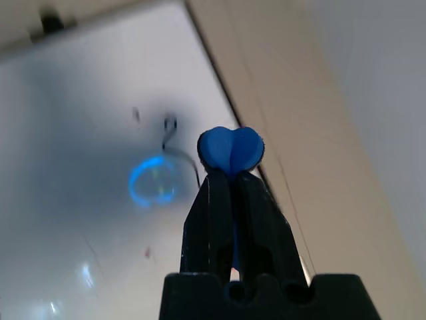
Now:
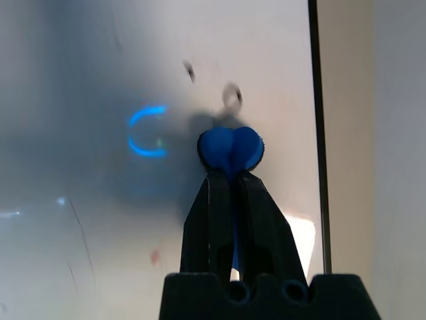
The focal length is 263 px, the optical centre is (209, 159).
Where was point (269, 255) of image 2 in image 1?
on the gripper
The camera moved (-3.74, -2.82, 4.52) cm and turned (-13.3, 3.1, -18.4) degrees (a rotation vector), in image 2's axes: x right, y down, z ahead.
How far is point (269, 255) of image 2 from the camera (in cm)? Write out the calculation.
In image 1: it moves with the camera, so can't triangulate
Depth ≈ 7.7 cm
